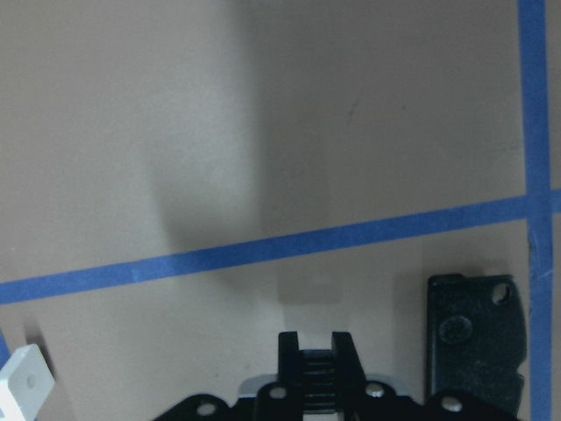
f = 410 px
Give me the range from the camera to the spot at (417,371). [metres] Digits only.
0.187

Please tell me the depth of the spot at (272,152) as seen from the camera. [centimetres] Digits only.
16.2

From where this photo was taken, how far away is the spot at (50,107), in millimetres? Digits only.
158

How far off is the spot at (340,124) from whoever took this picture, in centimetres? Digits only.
16.0

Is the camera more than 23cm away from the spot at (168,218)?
No.

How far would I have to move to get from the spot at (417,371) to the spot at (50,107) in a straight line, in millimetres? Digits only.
193

